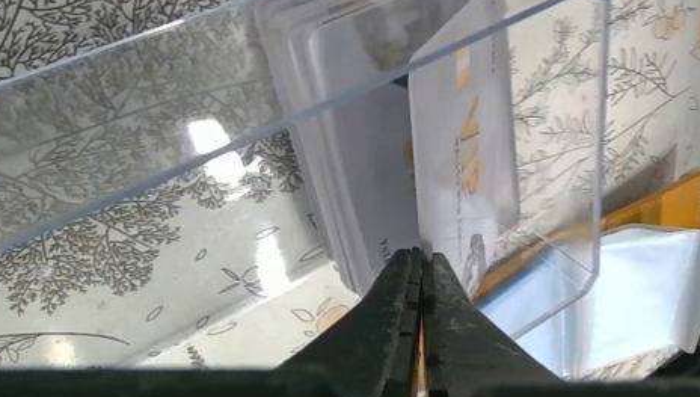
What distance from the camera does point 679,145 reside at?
0.289m

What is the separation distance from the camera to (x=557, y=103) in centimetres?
23.4

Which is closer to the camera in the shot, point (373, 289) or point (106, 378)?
point (106, 378)

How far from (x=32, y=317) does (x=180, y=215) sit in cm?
4.4

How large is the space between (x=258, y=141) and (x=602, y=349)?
0.723 feet

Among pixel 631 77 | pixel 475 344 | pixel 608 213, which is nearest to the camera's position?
pixel 475 344

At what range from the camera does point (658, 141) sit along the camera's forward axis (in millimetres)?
279

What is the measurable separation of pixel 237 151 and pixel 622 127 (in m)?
0.167

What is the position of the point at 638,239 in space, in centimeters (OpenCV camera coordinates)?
(12.5, 1.8, 26.7)

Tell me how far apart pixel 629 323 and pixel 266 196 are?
0.202 m

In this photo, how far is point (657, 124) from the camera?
27.2 centimetres

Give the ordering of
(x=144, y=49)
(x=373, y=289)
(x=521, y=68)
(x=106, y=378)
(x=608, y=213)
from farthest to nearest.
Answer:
(x=608, y=213)
(x=521, y=68)
(x=144, y=49)
(x=373, y=289)
(x=106, y=378)

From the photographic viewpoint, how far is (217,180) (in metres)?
0.183

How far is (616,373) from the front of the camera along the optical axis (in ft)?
1.200

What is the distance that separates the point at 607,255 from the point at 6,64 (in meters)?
0.230

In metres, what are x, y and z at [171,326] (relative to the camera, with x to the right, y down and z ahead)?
(-0.052, 0.037, 0.199)

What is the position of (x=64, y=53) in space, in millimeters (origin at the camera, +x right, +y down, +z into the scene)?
(-62, -32, 150)

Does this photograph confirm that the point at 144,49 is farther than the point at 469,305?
Yes

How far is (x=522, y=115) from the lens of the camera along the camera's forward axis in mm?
229

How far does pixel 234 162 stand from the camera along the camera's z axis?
0.182 m

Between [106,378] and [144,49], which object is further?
[144,49]

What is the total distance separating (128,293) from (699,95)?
248mm

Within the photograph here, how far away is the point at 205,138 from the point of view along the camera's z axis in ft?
0.573
